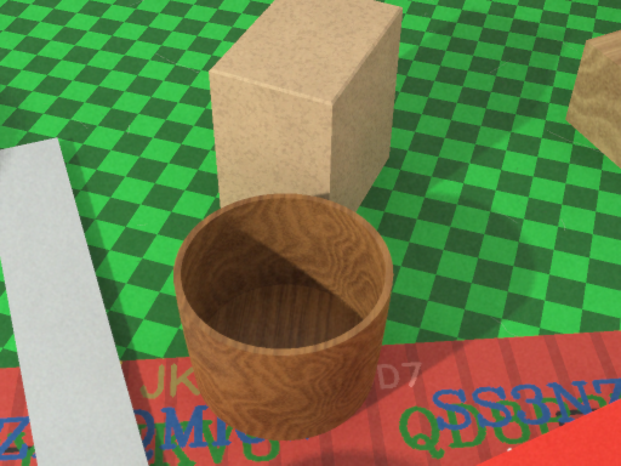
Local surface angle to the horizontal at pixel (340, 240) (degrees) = 88
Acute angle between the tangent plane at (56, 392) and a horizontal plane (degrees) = 0
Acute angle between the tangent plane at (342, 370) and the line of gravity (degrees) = 3
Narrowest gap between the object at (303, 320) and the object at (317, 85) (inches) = 0.6
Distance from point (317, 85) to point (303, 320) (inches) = 3.0
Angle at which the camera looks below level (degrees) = 45
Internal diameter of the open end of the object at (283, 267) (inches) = 2.3
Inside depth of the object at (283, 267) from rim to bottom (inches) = 1.5
